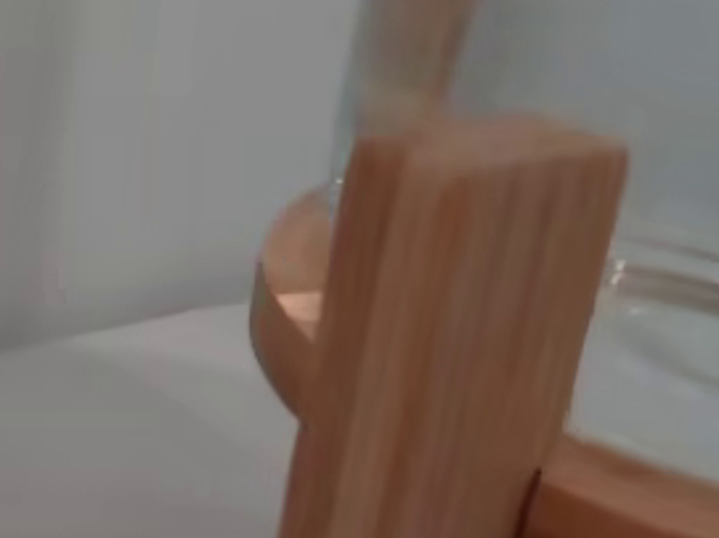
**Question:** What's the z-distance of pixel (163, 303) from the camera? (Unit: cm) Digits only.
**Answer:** 48.1

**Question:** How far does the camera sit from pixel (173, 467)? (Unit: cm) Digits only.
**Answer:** 38.8

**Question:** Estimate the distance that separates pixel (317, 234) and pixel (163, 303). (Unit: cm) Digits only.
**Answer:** 23.9

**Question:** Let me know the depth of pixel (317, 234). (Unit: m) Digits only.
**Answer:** 0.248

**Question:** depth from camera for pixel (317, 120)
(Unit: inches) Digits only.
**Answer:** 19.7

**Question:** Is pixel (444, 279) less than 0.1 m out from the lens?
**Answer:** No

